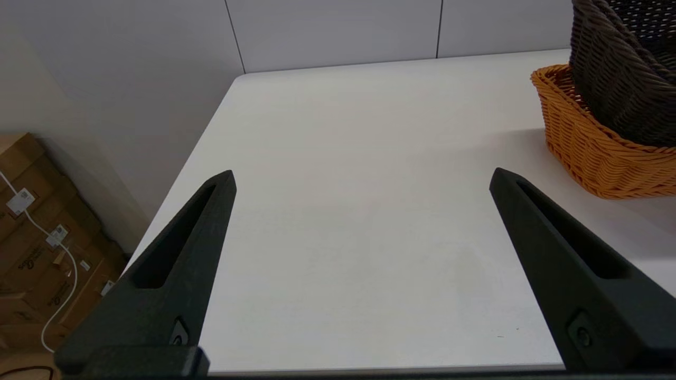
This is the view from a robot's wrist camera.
Query: How much is the distance from the spot at (374, 326) to the orange basket at (597, 142)? A rough figure will do. (Use missing if it's out of view.)
Result: 11 in
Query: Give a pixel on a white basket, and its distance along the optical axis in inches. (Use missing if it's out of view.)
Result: missing
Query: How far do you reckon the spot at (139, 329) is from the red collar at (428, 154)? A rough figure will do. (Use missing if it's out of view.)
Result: missing
Query: What's the length of the vector from the spot at (197, 177) to the spot at (362, 95)? A rough figure will do.
Result: 12 in
Query: closer one? the spot at (24, 49) / the dark basket
(Use missing if it's out of view.)
Result: the dark basket
